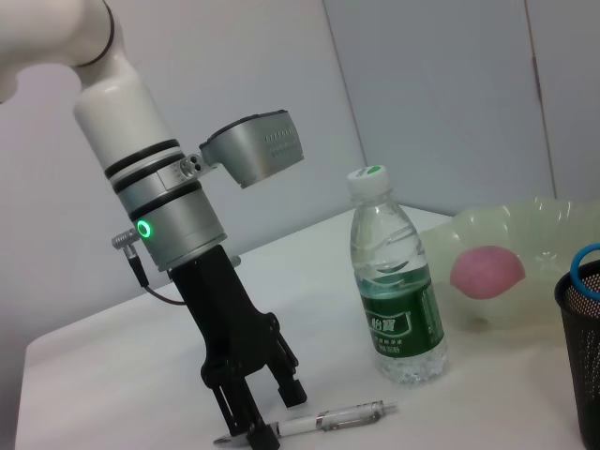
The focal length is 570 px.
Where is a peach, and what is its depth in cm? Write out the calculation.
Position in the image: (485, 271)
Endpoints: (451, 283), (520, 261)
Span in pixels = √((520 - 451)² + (283 - 261)²) = 72 px
Actual span ≈ 6.4 cm
Depth = focal length × actual span / span in pixels = 570 × 6.4 / 72 = 50.7 cm
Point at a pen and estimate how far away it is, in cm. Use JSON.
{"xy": [333, 421], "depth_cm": 44.2}
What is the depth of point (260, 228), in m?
0.944
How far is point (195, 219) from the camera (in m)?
0.405
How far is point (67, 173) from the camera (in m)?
0.809
